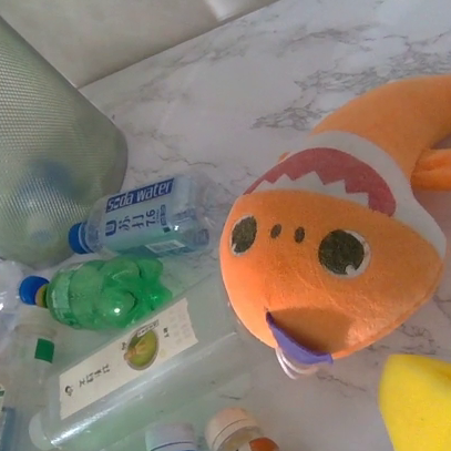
If motion from the plastic bottle @ 92,295's position to the orange plush fish's position continued one more equal step, would it end up to the right or left of the orange plush fish?
[A] left
[B] right
Answer: [B] right
Someone sharing the camera's viewpoint is told to glance toward the orange plush fish. With 12 o'clock straight ahead, should they glance nearer 9 o'clock or 3 o'clock?
[A] 3 o'clock
[B] 9 o'clock
Answer: [A] 3 o'clock
From the wrist camera's view, if the gripper slides right, is it moving away from or toward the plastic bottle @ 92,295?
[A] away from
[B] toward
Answer: [A] away from
In 'the orange plush fish is ___ the camera than the plastic bottle @ 92,295', which phrase, closer to or farther from, would make the sentence wrong?
[A] closer to
[B] farther from
Answer: [B] farther from
